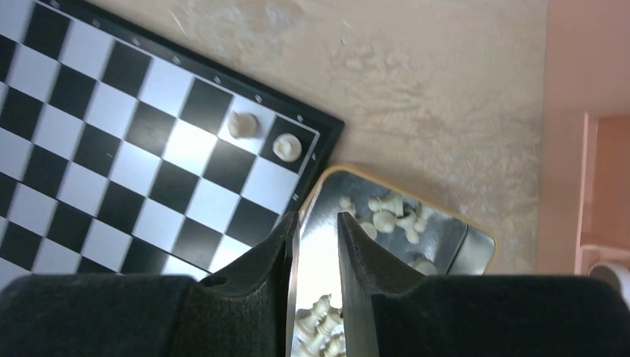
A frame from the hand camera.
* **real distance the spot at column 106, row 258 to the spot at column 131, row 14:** 18.3 cm
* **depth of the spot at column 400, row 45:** 23.3 cm
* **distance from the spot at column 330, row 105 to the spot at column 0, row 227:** 27.0 cm
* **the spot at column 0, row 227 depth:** 25.5 cm
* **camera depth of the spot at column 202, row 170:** 23.7 cm
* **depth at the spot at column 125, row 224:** 24.6 cm
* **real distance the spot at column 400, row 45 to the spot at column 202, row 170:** 16.6 cm
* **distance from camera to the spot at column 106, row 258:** 25.0 cm
